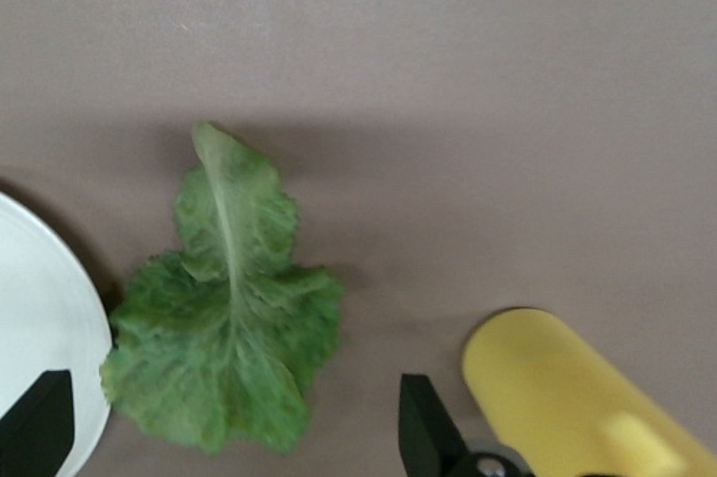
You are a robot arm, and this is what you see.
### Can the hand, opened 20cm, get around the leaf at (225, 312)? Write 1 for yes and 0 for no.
1

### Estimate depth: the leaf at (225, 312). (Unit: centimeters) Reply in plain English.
Seen from the camera, the leaf at (225, 312) lies at a depth of 28.2cm.

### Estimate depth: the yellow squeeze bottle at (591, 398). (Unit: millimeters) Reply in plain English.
Along the camera's viewing axis, the yellow squeeze bottle at (591, 398) is 220mm out.

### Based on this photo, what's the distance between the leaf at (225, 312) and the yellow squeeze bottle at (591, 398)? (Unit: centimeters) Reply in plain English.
In the real scene, the leaf at (225, 312) and the yellow squeeze bottle at (591, 398) are separated by 16.5cm, point to point.

